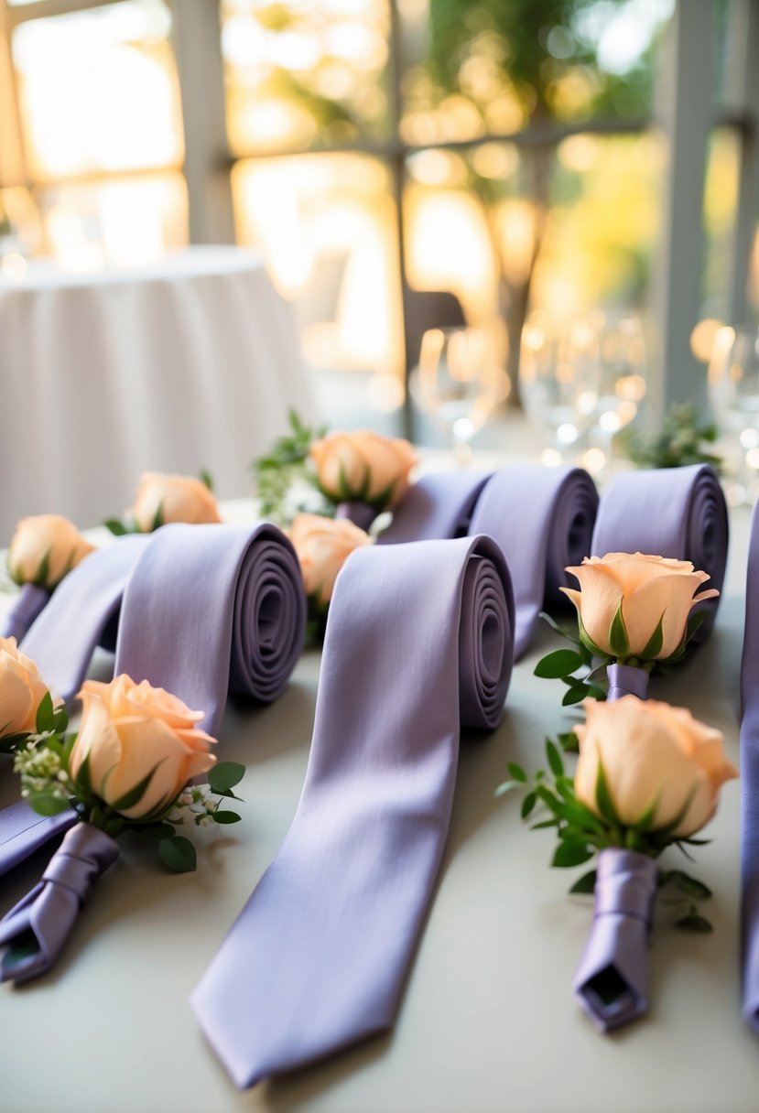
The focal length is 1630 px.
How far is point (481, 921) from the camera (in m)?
0.621
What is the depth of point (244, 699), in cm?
79.4
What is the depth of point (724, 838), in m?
0.648
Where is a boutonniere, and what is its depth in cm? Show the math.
Location: (626, 835)
Opposite edges: (610, 1029), (636, 698)
Size in the image = √((636 − 610)² + (1029 − 698)²) = 332 px
True size ≈ 12.0 cm
Depth = focal length × true size ÷ size in the image = 1630 × 12.0 ÷ 332 = 58.9 cm
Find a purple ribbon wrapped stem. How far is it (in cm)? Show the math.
Location: (619, 941)
Opposite edges: (608, 1030), (630, 851)
Size in the image = √((630 − 608)² + (1030 − 851)²) = 180 px
True size ≈ 6.4 cm
Depth = focal length × true size ÷ size in the image = 1630 × 6.4 ÷ 180 = 58.0 cm
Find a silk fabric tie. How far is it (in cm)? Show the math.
Location: (365, 808)
Opposite edges: (249, 1084), (459, 541)
Size in the image = √((459 − 249)² + (1084 − 541)²) = 582 px
True size ≈ 23.8 cm
Depth = focal length × true size ÷ size in the image = 1630 × 23.8 ÷ 582 = 66.7 cm
